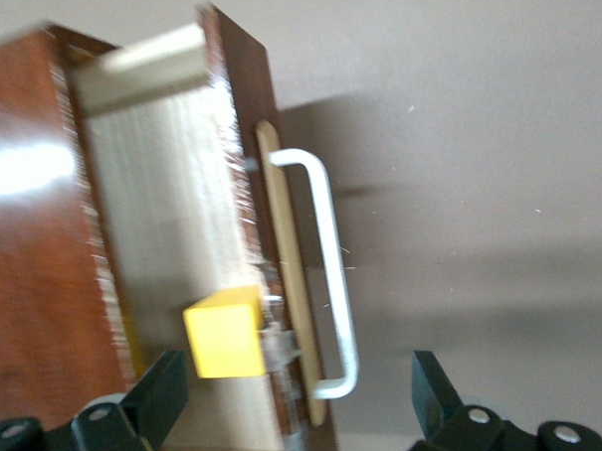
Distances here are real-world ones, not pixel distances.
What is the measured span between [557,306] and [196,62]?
0.354 meters

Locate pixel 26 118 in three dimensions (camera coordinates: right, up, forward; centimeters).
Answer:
(-16.5, 6.4, 23.1)

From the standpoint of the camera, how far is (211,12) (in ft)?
0.668

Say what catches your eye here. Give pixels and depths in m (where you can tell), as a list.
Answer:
- handle (330,274)
- block (224,332): 0.255 m

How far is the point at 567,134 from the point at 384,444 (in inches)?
13.92

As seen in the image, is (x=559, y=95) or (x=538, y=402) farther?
(x=538, y=402)

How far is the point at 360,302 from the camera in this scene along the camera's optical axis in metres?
0.396

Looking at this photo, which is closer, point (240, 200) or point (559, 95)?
point (240, 200)

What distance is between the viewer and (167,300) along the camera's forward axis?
27.9 cm

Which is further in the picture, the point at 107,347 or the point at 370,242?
the point at 370,242

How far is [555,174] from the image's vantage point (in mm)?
321

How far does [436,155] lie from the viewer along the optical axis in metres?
0.350

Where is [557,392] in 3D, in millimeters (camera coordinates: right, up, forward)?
(236, -154, 348)

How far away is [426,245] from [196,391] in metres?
0.237

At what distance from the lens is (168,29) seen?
0.420 meters

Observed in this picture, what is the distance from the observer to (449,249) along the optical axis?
0.359 meters

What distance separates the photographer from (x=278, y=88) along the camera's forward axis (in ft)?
1.274

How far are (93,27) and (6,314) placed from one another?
35.1cm
